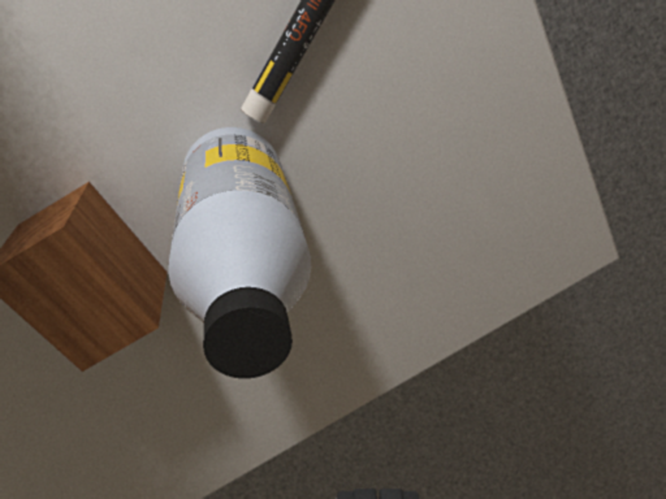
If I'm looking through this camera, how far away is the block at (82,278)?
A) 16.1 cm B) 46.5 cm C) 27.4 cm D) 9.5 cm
C
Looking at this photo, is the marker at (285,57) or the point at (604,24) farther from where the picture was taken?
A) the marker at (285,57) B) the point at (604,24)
B
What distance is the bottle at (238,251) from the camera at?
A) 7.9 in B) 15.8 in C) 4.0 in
A
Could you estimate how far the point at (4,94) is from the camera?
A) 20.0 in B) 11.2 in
B
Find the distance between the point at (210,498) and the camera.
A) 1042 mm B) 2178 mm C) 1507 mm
C
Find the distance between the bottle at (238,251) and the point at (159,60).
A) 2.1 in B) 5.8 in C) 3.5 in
B
